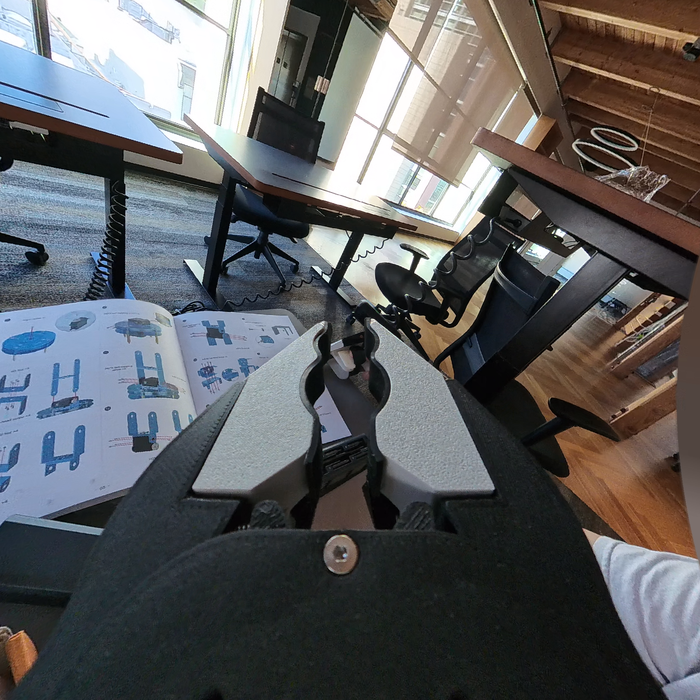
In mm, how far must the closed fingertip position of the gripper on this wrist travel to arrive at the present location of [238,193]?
1986

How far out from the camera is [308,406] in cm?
8.5

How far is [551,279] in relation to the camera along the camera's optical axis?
799 millimetres

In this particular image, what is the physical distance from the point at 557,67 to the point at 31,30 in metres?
6.838

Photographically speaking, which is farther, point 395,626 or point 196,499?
point 196,499

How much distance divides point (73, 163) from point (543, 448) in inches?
70.78

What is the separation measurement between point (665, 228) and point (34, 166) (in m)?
3.060

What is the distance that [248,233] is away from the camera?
2511mm

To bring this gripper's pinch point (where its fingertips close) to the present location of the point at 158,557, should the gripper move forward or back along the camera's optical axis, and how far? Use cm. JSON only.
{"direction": "back", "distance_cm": 9.9}

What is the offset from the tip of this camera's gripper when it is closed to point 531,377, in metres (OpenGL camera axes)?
(1.833, -0.292, -2.808)

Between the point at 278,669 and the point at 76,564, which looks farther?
the point at 76,564

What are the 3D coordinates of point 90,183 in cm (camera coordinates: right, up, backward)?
(-179.2, 114.8, -202.6)

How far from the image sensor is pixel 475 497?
0.206 feet

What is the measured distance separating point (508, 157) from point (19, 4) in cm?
314.8

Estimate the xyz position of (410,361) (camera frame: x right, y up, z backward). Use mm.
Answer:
(21, -4, -104)

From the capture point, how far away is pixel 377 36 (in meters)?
2.597

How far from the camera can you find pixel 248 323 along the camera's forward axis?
535 millimetres

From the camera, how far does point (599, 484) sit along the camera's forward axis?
201.5cm

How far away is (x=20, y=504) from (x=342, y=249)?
11.022 ft

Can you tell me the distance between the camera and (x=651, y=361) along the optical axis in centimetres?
465.9

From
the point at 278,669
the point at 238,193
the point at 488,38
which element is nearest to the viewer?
the point at 278,669

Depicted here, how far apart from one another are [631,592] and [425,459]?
0.447 m

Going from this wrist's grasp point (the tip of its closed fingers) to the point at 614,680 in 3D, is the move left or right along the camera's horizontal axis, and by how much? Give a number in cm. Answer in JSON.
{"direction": "right", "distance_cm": 3.6}

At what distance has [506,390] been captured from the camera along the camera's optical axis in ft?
4.518

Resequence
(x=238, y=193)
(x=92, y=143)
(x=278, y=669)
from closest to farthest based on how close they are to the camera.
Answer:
1. (x=278, y=669)
2. (x=92, y=143)
3. (x=238, y=193)

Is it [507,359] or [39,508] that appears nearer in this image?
[39,508]

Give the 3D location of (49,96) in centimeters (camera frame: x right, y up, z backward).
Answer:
(-82.5, 69.7, -80.6)
